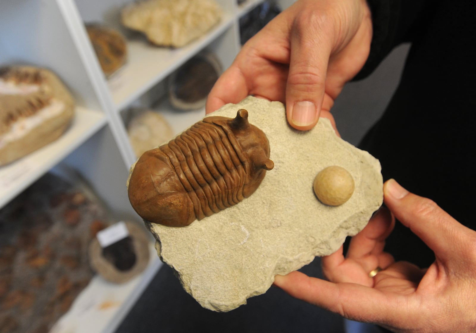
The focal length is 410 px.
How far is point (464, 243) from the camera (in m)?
0.232
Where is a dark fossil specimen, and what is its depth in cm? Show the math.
Position in the image: (199, 171)
Endpoints: (132, 205), (266, 138)
Span in the image = sqrt((266 - 132)^2 + (205 - 138)^2) = 150 px
Physical span: about 8.7 cm
Depth = focal length * physical span / span in the image = 410 * 8.7 / 150 = 23.8 cm
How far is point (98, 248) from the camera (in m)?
0.420
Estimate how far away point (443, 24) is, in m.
0.276
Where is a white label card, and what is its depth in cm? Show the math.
Position in the image: (112, 234)
Endpoints: (99, 241), (126, 227)
Span in the image = sqrt((126 - 99)^2 + (241 - 227)^2) = 30 px
Physical span: about 3.2 cm
Depth = focal length * physical span / span in the image = 410 * 3.2 / 30 = 43.7 cm
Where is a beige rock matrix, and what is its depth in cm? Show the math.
Position in the image: (271, 215)
Endpoints: (185, 289), (353, 146)
Span in the image = sqrt((353 - 185)^2 + (289 - 146)^2) = 221 px
Physical span: about 14.0 cm
Depth = focal length * physical span / span in the image = 410 * 14.0 / 221 = 26.0 cm
